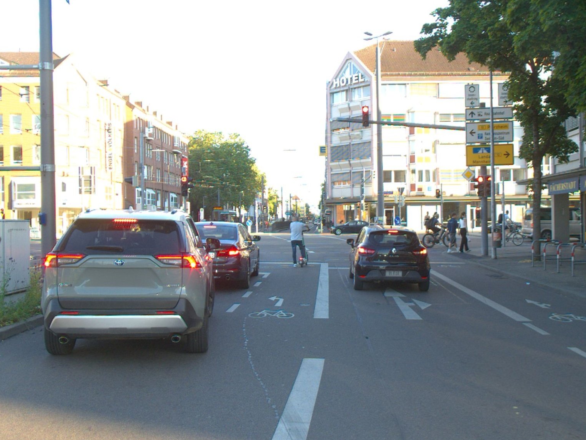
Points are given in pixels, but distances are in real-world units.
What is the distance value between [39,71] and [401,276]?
27.2 feet

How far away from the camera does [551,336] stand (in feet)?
28.5

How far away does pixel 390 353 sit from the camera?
24.8ft

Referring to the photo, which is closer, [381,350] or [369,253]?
[381,350]

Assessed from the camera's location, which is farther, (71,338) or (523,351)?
(523,351)

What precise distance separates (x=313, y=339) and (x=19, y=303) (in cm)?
471

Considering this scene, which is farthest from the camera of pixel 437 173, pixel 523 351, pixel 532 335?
pixel 437 173

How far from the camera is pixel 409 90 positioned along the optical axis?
68.9 m

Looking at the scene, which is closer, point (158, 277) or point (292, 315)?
point (158, 277)

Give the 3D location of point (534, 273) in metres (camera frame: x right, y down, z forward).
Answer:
(6.88, 1.46, 17.61)

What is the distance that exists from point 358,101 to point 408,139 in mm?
7105

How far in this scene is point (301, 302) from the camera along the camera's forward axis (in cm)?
1227

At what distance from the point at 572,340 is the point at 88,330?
246 inches

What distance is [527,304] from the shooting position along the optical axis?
473 inches

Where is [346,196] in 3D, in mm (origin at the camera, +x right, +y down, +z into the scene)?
(6160, -2536, 72032)

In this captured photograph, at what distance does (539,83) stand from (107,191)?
6097 centimetres

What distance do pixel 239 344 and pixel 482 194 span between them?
212ft

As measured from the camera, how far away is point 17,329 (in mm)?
8538

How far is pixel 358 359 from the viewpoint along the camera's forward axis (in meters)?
7.19

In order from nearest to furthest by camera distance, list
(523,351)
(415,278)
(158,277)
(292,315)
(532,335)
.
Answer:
1. (158,277)
2. (523,351)
3. (532,335)
4. (292,315)
5. (415,278)

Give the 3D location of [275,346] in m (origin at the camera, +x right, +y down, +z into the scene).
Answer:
(-0.22, 1.55, 8.02)

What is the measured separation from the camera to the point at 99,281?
6628 mm

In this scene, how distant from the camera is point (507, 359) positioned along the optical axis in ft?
23.8
